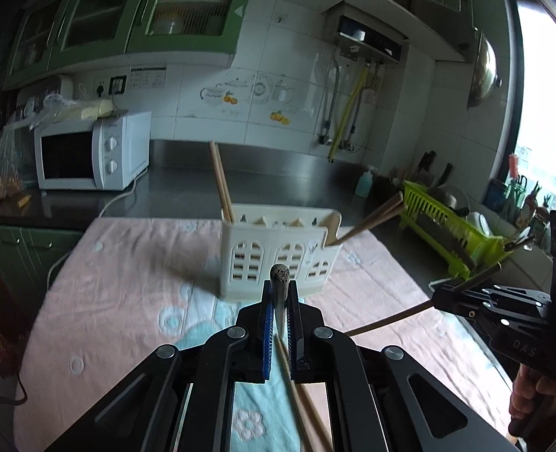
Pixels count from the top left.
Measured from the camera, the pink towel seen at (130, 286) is 322 millimetres away.
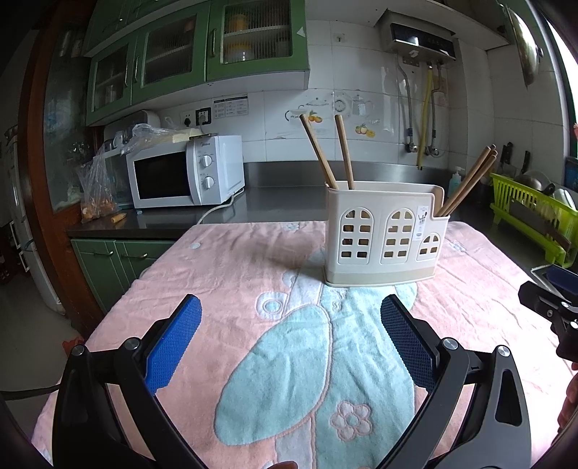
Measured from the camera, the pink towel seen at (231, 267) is 377 millimetres away.
